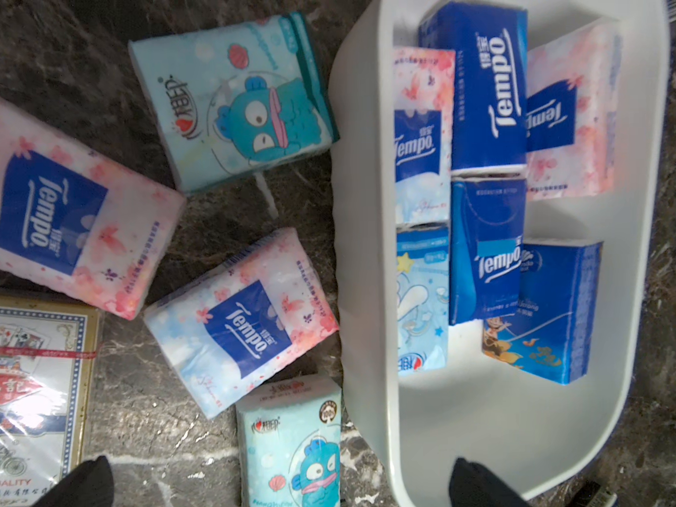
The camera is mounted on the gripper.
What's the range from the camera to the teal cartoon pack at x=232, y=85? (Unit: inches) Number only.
5.1
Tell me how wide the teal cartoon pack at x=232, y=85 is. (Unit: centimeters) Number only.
6.9
